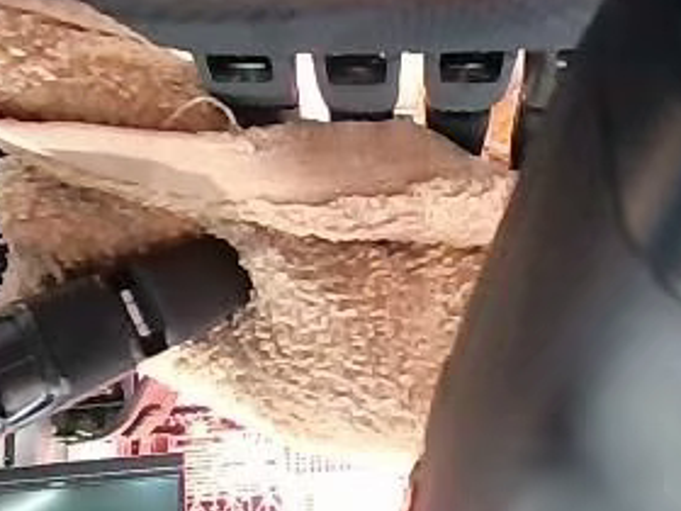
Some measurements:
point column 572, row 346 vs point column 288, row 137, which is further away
point column 288, row 137
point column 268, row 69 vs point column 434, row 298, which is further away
point column 434, row 298
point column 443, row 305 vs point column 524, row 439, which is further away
point column 443, row 305
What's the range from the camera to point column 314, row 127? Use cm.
15.5
